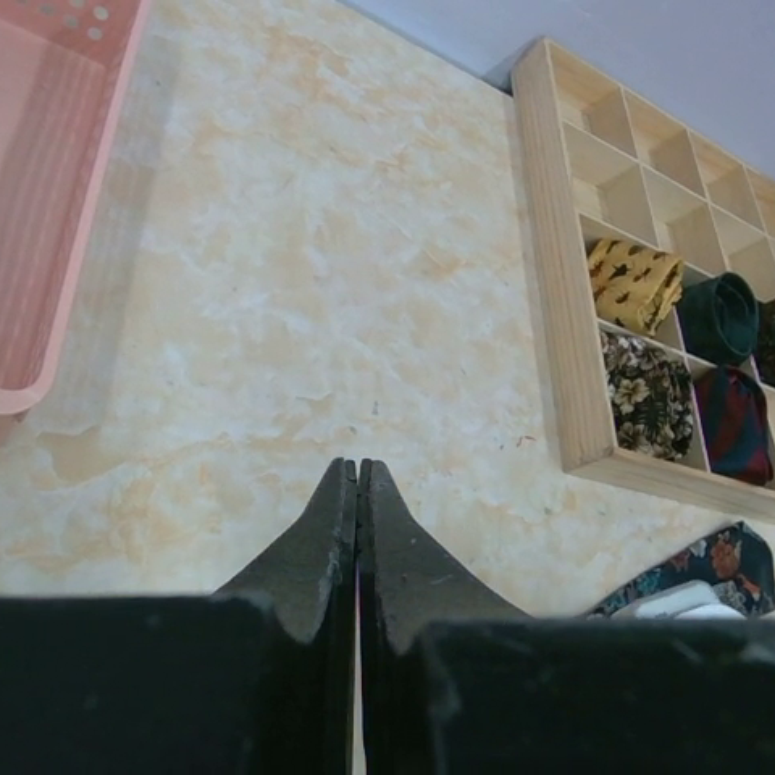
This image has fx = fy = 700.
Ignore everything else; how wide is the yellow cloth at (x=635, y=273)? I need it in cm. A grasp on the yellow cloth at (x=635, y=273) requires a jaw opening of about 7.5 centimeters.
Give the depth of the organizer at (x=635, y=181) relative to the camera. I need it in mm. In this image, the depth of the organizer at (x=635, y=181) is roughly 690 millimeters.
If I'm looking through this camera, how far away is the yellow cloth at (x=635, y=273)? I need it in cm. Seen from the camera, the yellow cloth at (x=635, y=273) lies at a depth of 57.7 centimeters.
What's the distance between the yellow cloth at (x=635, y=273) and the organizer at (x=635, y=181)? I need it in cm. Going straight from the yellow cloth at (x=635, y=273) to the organizer at (x=635, y=181) covers 16.5 centimeters.
